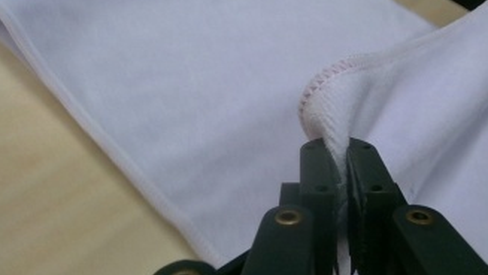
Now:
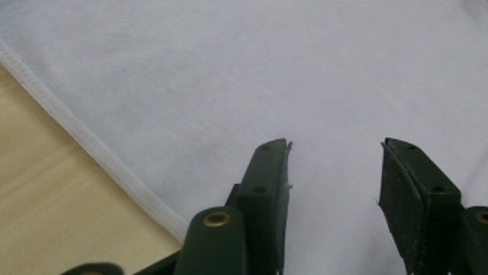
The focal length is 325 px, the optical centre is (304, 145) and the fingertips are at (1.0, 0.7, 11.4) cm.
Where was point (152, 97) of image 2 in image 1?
[168, 118]
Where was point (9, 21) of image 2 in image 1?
[61, 59]
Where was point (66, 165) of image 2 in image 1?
[94, 172]
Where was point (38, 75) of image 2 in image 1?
[77, 99]
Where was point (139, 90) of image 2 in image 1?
[157, 112]
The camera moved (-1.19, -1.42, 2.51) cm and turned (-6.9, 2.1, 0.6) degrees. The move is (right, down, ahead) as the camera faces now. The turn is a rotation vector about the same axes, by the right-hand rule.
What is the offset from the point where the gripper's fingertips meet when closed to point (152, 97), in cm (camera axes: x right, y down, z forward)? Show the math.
Same point in image 1: (168, 118)
Lens distortion: small
With the camera's turn undone = (168, 118) rotated by (6.9, -2.1, -0.6) degrees = (151, 79)
Shift in y = 79 − 97 = -18 px
Pixels from centre = 79 − 145 = -66 px
Depth = (focal length × move down − pixels from centre × move ahead) / shift = (325 × (-1.42) − (-66) × 2.51) / (-18) = (-461.5 − (-165.66)) / (-18) = -295.84 / (-18) = 16.4 cm
Right of the camera = (x − centre x) × depth / focal length = (152 − 304) × 16.4 / 325 = -7.7 cm
Down from the camera = (y − centre y) × depth / focal length = (97 − 145) × 16.4 / 325 = -2.4 cm
Offset = (right, down, depth) − fingertips = (-7.7, -2.4, 16.4) − (1.0, 0.7, 11.4) = (-8.7, -3.1, 5.0) cm
Between the fingers? no
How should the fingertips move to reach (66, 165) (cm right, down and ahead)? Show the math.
Same point in image 1: (94, 172)
Lens distortion: small
With the camera's turn undone = (94, 172) rotated by (6.9, -2.1, -0.6) degrees = (78, 135)
Shift in y = 135 − 165 = -30 px
Pixels from centre = 135 − 145 = -10 px
Depth = (focal length × move down − pixels from centre × move ahead) / shift = (325 × (-1.42) − (-10) × 2.51) / (-30) = (-461.5 − (-25.1)) / (-30) = -436.4 / (-30) = 14.5 cm
Right of the camera = (x − centre x) × depth / focal length = (66 − 304) × 14.5 / 325 = -10.6 cm
Down from the camera = (y − centre y) × depth / focal length = (165 − 145) × 14.5 / 325 = 0.9 cm
Offset = (right, down, depth) − fingertips = (-10.6, 0.9, 14.5) − (1.0, 0.7, 11.4) = (-11.6, 0.2, 3.1) cm
Between the fingers? no
